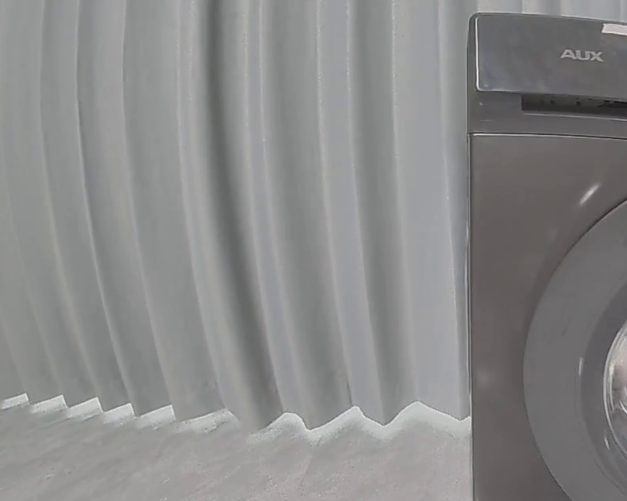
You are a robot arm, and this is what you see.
greater camera distance (pixel <616, 197>, pixel <435, 461>): pixel <435, 461>
nearer to lens (pixel <438, 26> / pixel <526, 391>): pixel <526, 391>
dist pixel <526, 391> to pixel <438, 26>: 79.5 centimeters
pixel <401, 60> camera range: 90.6 centimeters
